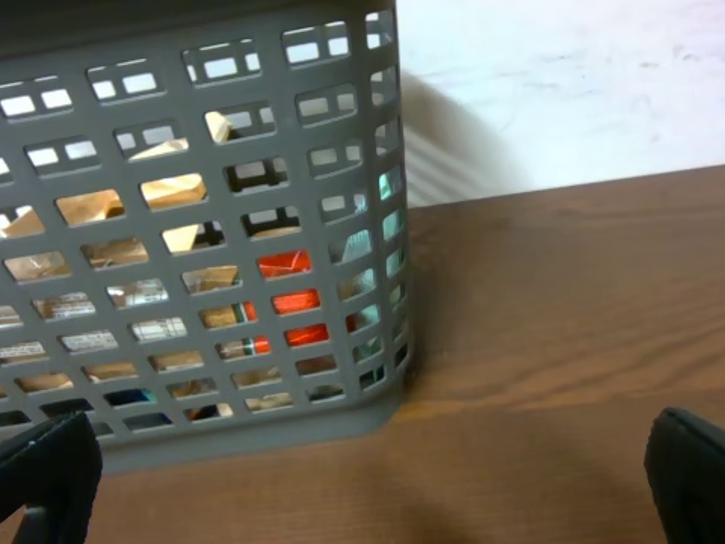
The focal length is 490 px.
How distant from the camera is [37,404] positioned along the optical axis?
28.5 cm

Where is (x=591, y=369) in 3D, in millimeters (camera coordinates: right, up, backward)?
(158, -67, -328)

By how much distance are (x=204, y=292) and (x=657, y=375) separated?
0.29m

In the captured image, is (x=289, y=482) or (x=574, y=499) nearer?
(x=574, y=499)

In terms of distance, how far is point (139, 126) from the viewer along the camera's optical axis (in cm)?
19.4

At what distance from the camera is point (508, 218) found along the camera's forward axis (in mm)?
552

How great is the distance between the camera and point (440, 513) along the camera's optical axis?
10.34 inches

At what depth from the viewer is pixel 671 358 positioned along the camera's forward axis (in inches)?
12.61

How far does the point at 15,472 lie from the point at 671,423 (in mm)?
105

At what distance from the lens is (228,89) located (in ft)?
0.61

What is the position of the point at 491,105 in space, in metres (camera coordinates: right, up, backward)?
(0.150, 0.193, -0.557)

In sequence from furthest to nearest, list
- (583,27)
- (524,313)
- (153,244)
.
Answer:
(583,27), (524,313), (153,244)

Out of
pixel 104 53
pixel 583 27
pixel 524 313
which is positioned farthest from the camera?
pixel 583 27

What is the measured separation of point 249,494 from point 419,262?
0.922 ft

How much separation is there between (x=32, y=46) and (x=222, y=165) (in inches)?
2.85

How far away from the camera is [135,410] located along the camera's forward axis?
0.29 metres

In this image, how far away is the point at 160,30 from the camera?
0.17m

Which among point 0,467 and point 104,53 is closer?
point 0,467

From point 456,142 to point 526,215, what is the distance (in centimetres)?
12.2

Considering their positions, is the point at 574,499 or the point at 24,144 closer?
the point at 24,144

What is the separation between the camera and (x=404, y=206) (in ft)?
0.83

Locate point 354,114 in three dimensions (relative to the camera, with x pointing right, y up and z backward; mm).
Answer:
(-3, 65, -202)

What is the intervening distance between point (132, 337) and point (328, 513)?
5.64 inches
